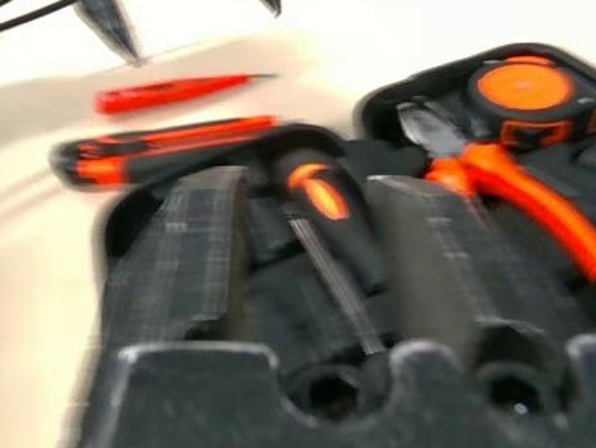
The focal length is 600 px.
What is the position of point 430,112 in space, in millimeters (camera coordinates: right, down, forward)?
(72, -61, 328)

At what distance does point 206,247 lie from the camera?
7.7cm

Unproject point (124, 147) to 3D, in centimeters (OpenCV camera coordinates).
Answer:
(-10.4, -4.6, 35.6)

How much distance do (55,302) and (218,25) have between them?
25.8 centimetres

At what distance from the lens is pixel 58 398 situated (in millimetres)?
272

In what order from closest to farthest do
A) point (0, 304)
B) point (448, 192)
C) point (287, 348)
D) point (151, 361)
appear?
point (151, 361) < point (448, 192) < point (287, 348) < point (0, 304)

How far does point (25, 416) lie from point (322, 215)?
16.2 centimetres

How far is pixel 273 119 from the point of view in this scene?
0.369 meters

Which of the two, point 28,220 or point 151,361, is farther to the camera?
point 28,220

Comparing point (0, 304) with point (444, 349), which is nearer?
point (444, 349)

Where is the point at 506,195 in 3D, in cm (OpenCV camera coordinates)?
(9.8, -1.4, 29.1)

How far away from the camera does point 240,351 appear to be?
64 millimetres

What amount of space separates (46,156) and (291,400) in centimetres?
36.7

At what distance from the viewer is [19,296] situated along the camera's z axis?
1.026ft

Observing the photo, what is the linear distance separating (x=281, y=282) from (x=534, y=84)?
0.171 m

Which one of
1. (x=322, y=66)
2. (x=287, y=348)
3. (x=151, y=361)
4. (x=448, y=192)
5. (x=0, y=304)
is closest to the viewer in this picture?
(x=151, y=361)

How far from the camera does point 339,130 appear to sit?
36.0cm

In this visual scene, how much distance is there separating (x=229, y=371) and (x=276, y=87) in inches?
13.93

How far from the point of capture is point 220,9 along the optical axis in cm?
47.9

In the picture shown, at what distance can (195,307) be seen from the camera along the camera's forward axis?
7.3 cm

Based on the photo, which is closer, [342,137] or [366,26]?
[342,137]

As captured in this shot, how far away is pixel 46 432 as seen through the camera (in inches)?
10.36

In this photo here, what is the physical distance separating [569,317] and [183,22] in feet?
1.487
